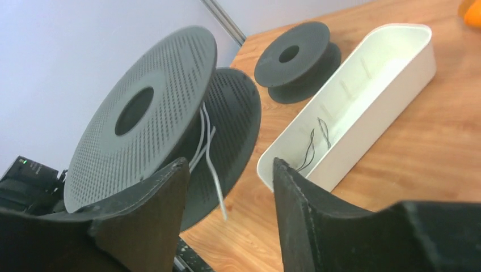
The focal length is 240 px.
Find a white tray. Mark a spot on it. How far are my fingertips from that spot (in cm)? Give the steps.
Where the fingertips would meet: pixel (228, 164), depth ≈ 14.9 cm
White tray: pixel (384, 73), depth ≈ 44.8 cm
Forward = object depth - fingertip depth = 44.8 - 14.9 = 29.9 cm
Right of the fingertips ≈ 27.8 cm
Down from the fingertips ≈ -13.2 cm
Distance = sqrt(forward^2 + right^2 + down^2) = sqrt(29.9^2 + 27.8^2 + (-13.2)^2) = 42.9 cm
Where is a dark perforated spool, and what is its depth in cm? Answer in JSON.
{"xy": [299, 59], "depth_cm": 53.3}
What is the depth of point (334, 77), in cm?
42.2
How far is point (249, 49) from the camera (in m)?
0.872
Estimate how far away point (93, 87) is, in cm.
67.5
